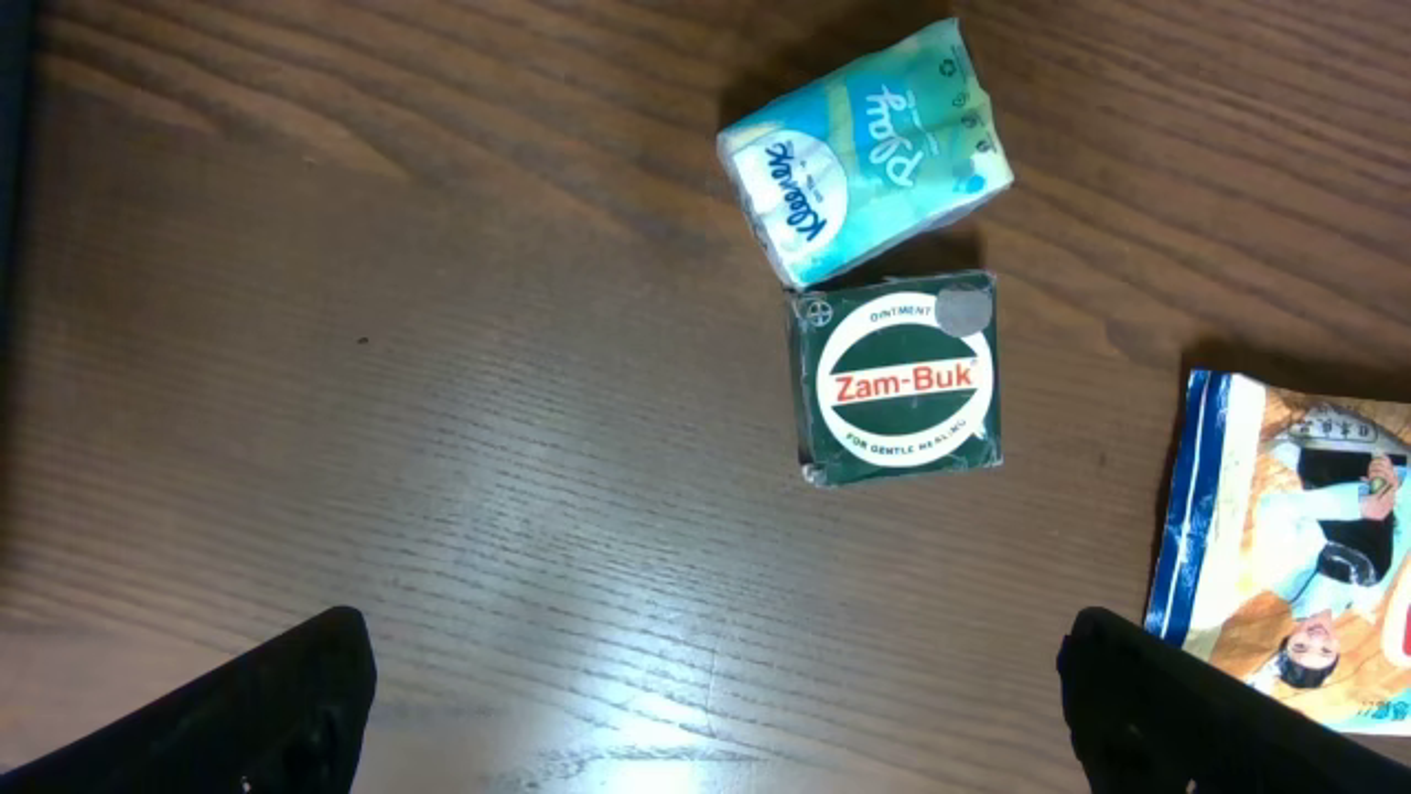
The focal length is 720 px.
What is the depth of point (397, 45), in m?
0.221
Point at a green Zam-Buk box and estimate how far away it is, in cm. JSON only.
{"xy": [894, 356], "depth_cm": 22.3}
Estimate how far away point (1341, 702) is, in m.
0.270
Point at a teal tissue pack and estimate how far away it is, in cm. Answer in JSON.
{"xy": [865, 157], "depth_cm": 20.2}
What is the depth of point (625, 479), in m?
0.252
